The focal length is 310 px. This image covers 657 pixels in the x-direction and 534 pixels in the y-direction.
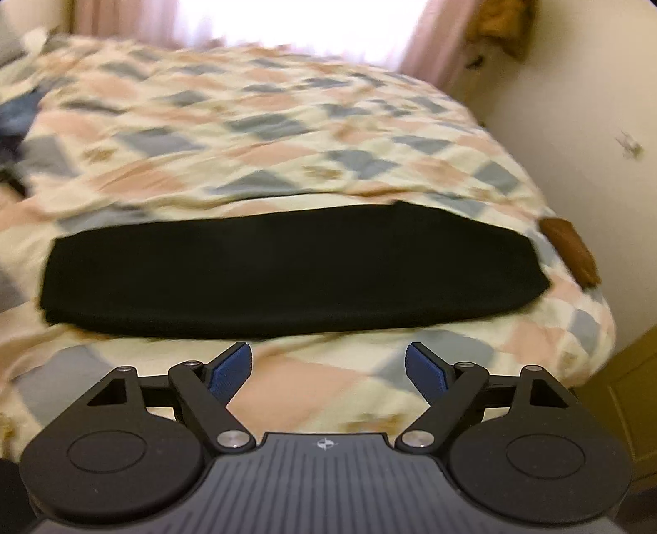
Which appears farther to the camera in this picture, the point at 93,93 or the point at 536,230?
the point at 536,230

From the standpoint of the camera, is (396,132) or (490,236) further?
(396,132)

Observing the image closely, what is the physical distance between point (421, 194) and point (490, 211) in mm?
223

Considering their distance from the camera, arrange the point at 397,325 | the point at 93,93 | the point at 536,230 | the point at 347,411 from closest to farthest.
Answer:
the point at 347,411, the point at 397,325, the point at 93,93, the point at 536,230

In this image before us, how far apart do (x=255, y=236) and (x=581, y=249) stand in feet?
3.136

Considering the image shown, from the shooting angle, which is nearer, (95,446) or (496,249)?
(95,446)

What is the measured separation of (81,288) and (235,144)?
1.480ft

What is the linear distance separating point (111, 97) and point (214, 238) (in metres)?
0.618

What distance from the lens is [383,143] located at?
795 mm

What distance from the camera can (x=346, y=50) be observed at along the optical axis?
168.6 cm

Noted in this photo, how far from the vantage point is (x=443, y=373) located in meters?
0.093

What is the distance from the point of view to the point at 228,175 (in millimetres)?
557

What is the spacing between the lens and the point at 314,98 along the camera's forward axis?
2.784 ft

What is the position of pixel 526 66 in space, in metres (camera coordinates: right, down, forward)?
(1.395, -1.437, 1.534)

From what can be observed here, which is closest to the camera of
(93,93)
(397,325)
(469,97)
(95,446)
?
(95,446)

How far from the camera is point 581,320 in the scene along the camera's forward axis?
545 mm

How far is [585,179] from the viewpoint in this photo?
1319 millimetres

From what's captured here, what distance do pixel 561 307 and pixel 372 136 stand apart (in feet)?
2.152

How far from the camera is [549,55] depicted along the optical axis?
1.317 m

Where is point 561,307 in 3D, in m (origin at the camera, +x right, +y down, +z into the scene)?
(0.536, 0.086, 0.566)

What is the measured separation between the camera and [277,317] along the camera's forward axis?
0.377 m

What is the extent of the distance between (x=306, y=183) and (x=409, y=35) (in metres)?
1.864

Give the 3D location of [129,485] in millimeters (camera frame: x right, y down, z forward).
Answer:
(-35, 38, 36)
